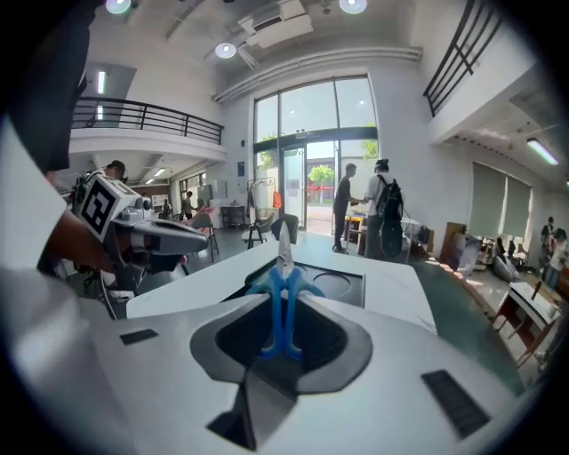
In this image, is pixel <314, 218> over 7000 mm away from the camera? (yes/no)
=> no
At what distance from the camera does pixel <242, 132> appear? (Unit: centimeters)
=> 349 cm
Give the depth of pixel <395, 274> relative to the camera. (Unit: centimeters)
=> 42 cm
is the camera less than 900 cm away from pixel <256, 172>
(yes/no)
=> yes
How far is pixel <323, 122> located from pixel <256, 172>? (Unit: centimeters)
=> 239 cm
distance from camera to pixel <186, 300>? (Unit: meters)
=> 0.30 m
